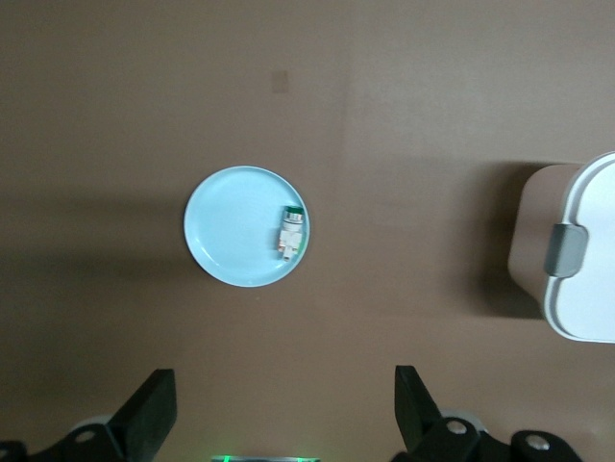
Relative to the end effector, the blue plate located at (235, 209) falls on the left.
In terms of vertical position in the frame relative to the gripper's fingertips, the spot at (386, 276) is further up.
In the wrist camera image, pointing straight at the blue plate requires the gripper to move up.
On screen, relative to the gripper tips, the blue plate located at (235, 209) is higher.
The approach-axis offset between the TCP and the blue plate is 40.6 cm.
